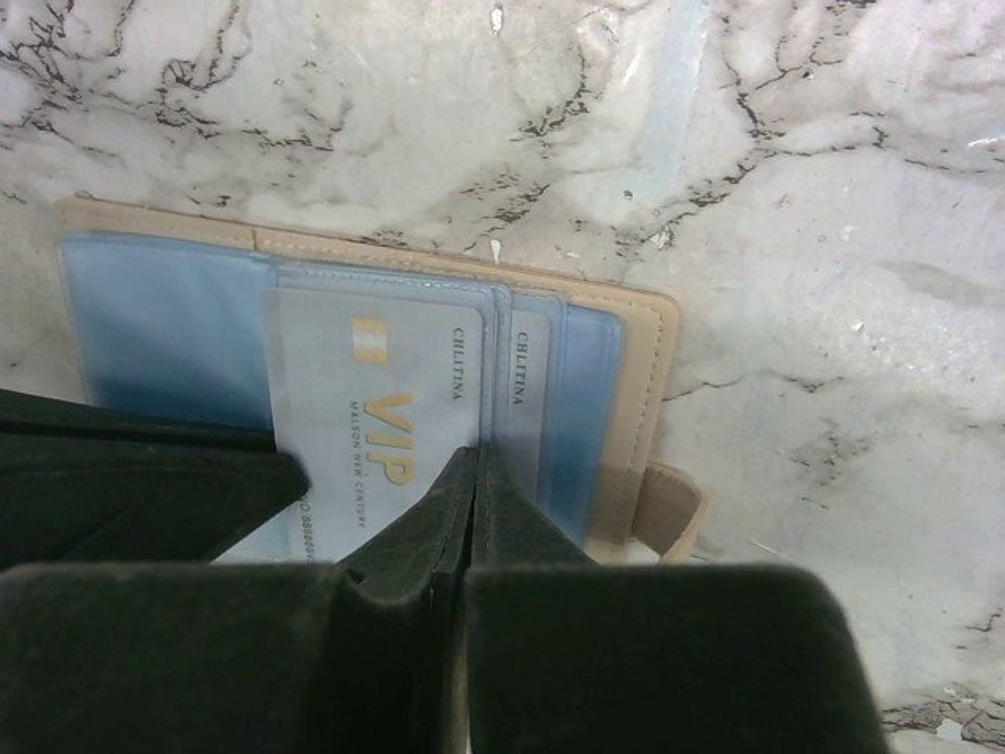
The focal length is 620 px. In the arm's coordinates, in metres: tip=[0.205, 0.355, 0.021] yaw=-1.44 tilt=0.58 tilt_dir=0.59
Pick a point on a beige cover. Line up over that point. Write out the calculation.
Beige cover: pixel (665, 522)
Where the gripper would land: (493, 443)
Gap right in the picture ≈ 0.044 m
Gap up in the picture ≈ -0.015 m
Picture right, in the arm's axes = (cos(yaw), sin(yaw)) = (cos(-1.44), sin(-1.44)) = (0.130, -0.991)
Picture up, in the arm's axes = (-sin(yaw), cos(yaw)) = (0.991, 0.130)
Move = gap right · picture right + gap up · picture up = 0.044 · (0.130, -0.991) + (-0.015) · (0.991, 0.130) = (-0.009, -0.046) m
Goal = tip + move = (0.205, 0.355) + (-0.009, -0.046) = (0.196, 0.309) m
Length of the move = √((-0.009)² + (-0.046)²) = 0.047 m
Already lined up (within 0.02 m)? 0.047 ≥ 0.02, so no
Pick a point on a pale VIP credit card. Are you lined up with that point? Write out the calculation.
Pale VIP credit card: pixel (374, 377)
Where the gripper would land: (493, 443)
Gap right in the picture ≈ -0.027 m
Gap up in the picture ≈ 0.019 m
Picture right, in the arm's axes = (cos(yaw), sin(yaw)) = (cos(-1.44), sin(-1.44)) = (0.130, -0.991)
Picture up, in the arm's axes = (-sin(yaw), cos(yaw)) = (0.991, 0.130)
Move = gap right · picture right + gap up · picture up = -0.027 · (0.130, -0.991) + 0.019 · (0.991, 0.130) = (0.015, 0.029) m
Goal = tip + move = (0.205, 0.355) + (0.015, 0.029) = (0.220, 0.384) m
Length of the move = √(0.015² + 0.029²) = 0.033 m
Lined up (within 0.02 m)? 0.033 ≥ 0.02, so no
